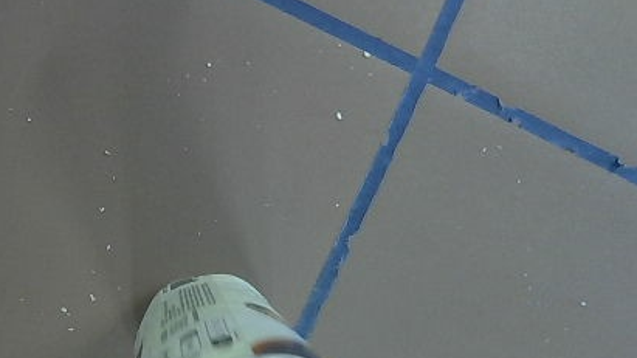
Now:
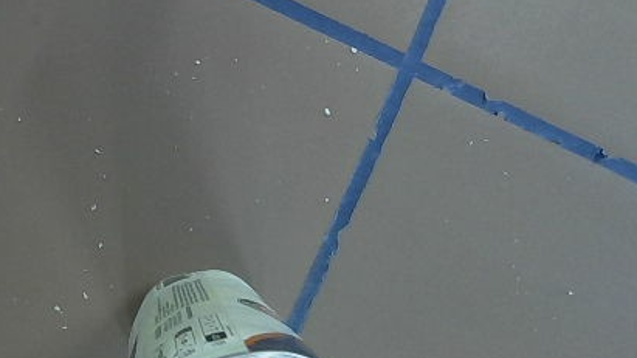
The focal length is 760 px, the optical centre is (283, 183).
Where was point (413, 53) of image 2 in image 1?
[426, 58]
